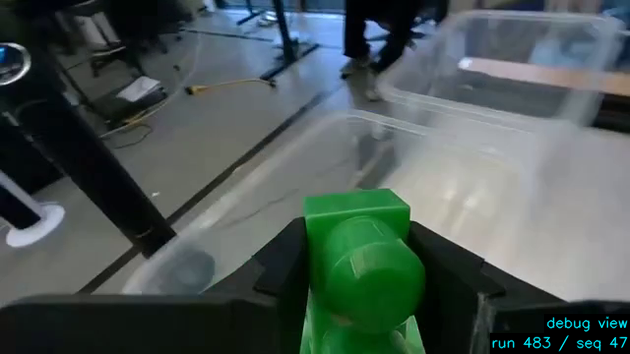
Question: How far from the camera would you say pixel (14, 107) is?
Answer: 0.78 meters

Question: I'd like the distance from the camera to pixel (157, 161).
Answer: 2.10 meters

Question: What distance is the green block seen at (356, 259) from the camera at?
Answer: 0.08 meters

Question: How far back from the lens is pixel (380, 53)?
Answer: 2.43 meters

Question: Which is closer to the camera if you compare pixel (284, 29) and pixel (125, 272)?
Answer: pixel (125, 272)

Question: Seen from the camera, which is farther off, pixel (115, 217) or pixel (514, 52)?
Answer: pixel (115, 217)

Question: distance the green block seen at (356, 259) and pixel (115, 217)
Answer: 1.21 meters

